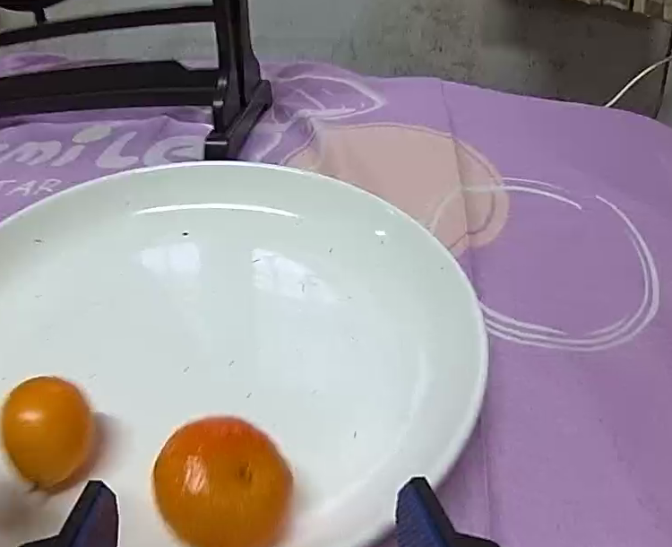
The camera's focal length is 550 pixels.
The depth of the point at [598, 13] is 858 millimetres.
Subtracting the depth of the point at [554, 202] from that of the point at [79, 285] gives -72 millimetres.
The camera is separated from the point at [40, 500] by 164 millimetres.
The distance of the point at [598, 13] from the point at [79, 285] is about 994 millimetres.
